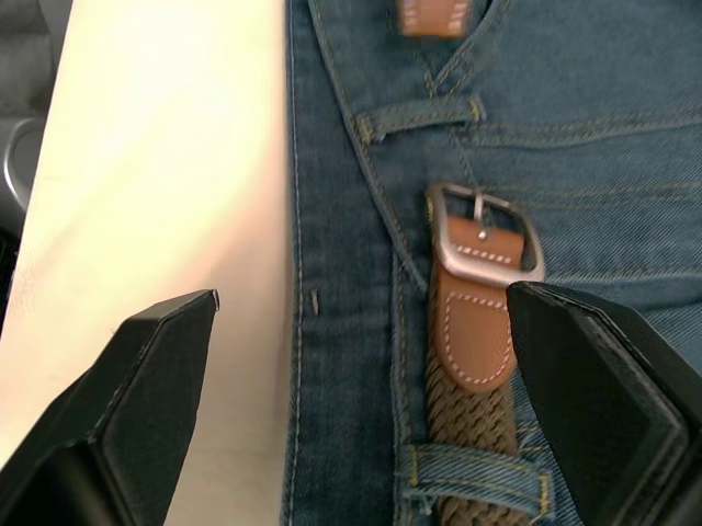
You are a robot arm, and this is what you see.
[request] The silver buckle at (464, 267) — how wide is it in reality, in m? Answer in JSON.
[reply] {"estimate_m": 0.038}
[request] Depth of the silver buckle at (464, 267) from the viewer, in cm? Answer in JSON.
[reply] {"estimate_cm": 13.4}
